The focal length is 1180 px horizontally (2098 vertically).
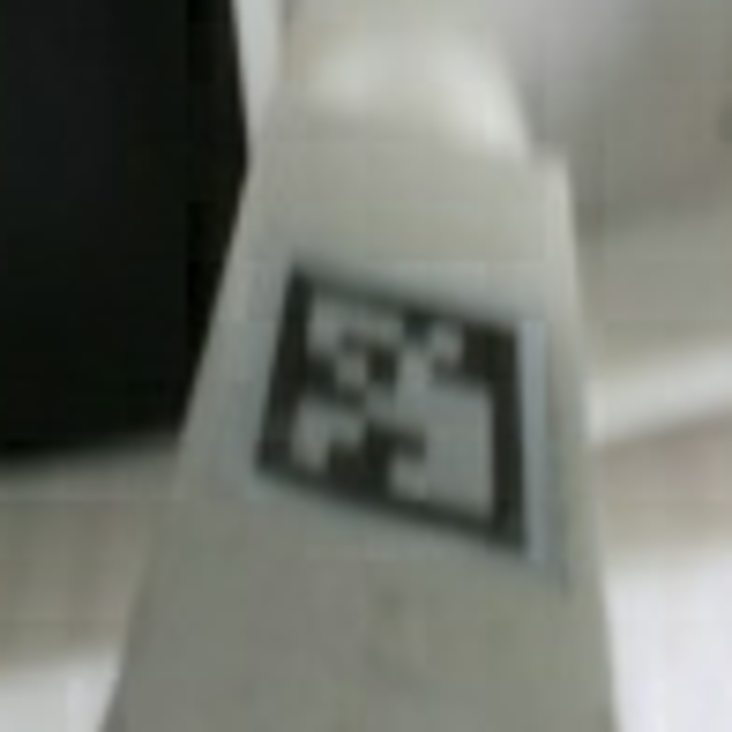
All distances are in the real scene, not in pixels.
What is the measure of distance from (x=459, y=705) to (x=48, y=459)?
10.7 centimetres

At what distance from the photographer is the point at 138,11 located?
0.504 feet

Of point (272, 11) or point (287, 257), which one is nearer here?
point (287, 257)

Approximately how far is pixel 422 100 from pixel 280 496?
0.054 m

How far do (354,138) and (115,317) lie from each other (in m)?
0.061

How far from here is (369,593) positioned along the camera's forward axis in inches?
3.05

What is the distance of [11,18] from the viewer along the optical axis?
0.502 ft

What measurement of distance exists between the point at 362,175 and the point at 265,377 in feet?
0.077

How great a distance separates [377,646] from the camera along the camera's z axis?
7.5cm

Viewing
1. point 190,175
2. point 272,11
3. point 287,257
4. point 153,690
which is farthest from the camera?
point 190,175

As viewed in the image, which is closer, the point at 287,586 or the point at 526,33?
the point at 287,586

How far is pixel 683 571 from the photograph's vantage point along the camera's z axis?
147 millimetres

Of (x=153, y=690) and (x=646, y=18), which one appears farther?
(x=646, y=18)

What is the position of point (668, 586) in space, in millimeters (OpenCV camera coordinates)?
(38, 15, 147)

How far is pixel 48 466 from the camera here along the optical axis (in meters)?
0.167

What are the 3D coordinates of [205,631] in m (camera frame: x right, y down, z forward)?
(-0.010, 0.009, 0.073)

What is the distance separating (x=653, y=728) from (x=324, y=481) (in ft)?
0.265

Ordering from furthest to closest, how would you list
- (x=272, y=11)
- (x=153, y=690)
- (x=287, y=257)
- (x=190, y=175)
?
(x=190, y=175) → (x=272, y=11) → (x=287, y=257) → (x=153, y=690)

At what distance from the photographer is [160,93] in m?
0.156

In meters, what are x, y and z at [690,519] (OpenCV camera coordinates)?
(0.040, 0.011, 0.146)

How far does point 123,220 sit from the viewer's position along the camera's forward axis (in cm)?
16.0

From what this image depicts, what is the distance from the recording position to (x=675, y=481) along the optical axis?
5.77 inches

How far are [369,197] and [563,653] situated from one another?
38 mm
